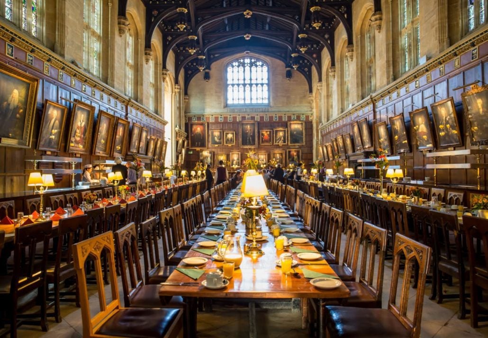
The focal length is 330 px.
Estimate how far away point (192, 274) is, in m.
2.24
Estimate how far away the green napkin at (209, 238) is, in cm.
336.1
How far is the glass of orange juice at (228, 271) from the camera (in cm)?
213.5
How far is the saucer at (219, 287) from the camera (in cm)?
197.7
